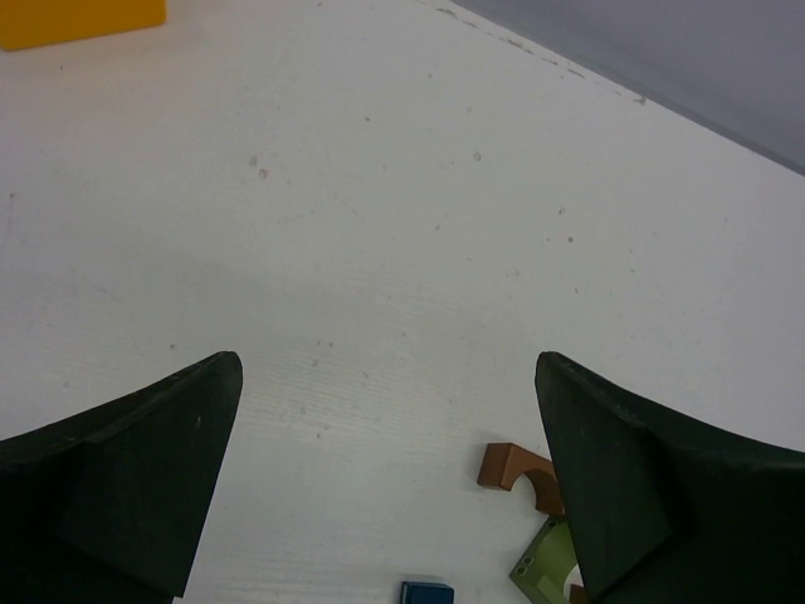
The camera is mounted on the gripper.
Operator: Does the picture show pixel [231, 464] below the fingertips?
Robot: Yes.
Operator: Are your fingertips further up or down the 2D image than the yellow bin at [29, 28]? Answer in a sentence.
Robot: In the 2D image, the fingertips appear further down.
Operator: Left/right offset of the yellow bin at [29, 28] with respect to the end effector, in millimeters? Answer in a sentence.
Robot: Taken left-right from the claw, the yellow bin at [29, 28] is located 220 mm left.
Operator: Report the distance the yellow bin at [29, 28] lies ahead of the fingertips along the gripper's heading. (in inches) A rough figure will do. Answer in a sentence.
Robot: For the fingertips to be even with the yellow bin at [29, 28], the arm must advance 10 in.
